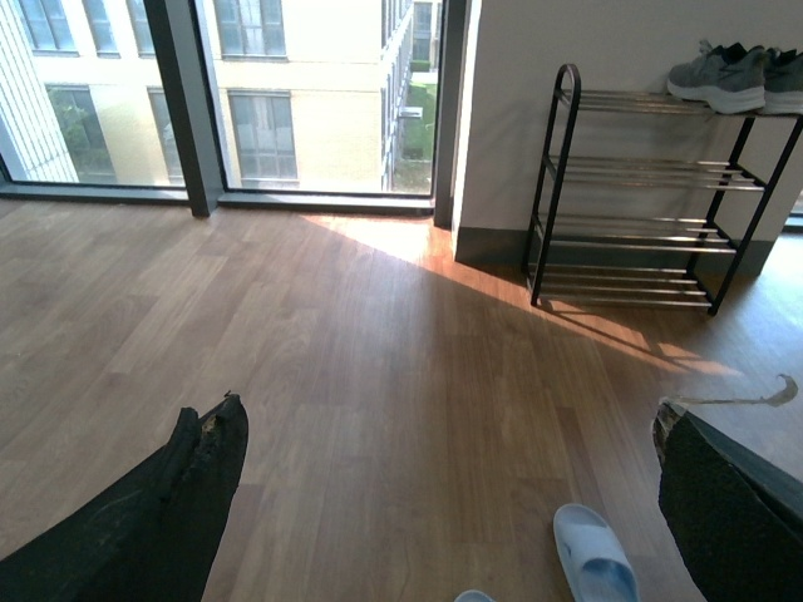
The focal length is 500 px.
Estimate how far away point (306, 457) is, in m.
0.807
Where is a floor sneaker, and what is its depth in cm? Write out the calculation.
Location: (723, 78)
Edge pixels: (714, 109), (720, 47)
Size in the image = sqrt((720 - 714)^2 + (109 - 47)^2) = 62 px
Actual size: about 11.6 cm
Depth = focal length * actual size / size in the image = 500 * 11.6 / 62 = 93.5 cm
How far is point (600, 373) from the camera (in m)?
0.981
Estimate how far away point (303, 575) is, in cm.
65.9
